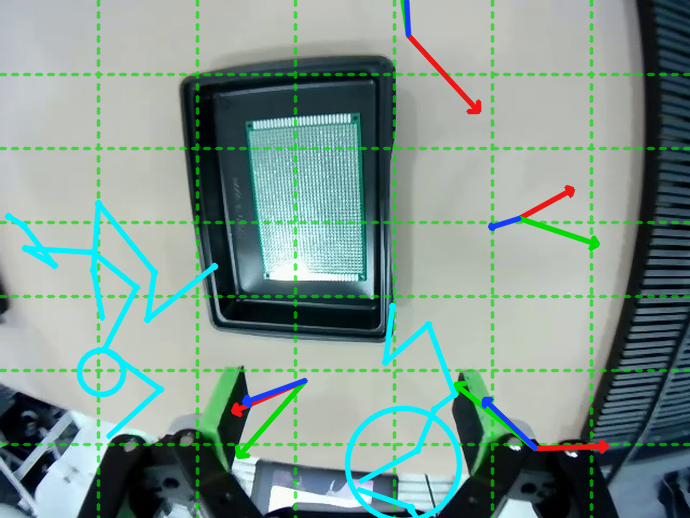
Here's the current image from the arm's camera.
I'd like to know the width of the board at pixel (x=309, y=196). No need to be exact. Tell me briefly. The width of the board at pixel (x=309, y=196) is 0.08 metres.
